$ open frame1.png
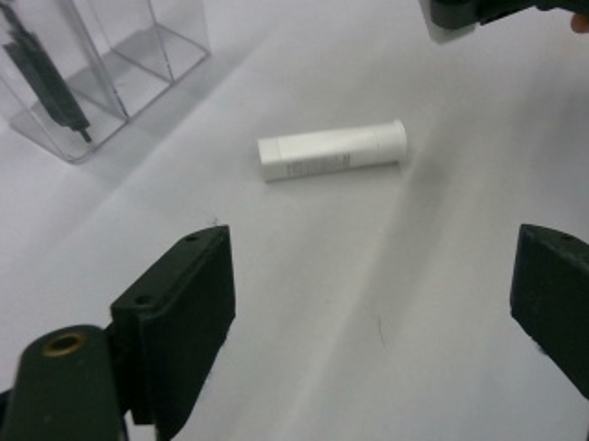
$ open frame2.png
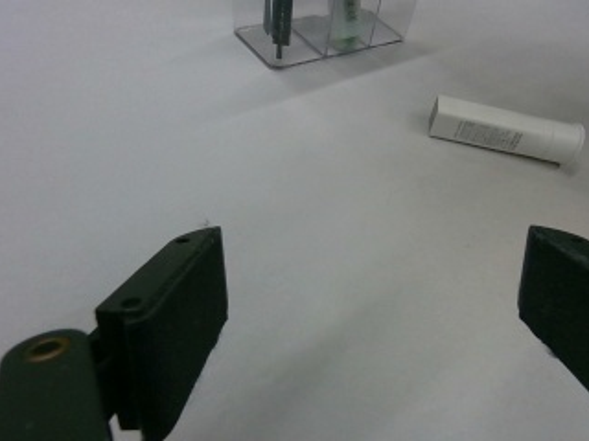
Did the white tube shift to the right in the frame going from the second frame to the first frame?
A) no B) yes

A

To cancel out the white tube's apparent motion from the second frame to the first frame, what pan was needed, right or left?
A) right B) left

B

